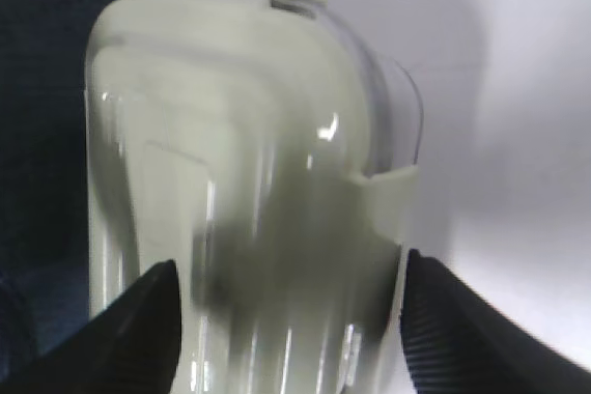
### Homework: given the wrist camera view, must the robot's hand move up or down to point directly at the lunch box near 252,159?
Go up.

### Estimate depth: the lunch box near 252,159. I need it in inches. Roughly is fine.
Estimated at 4 inches.

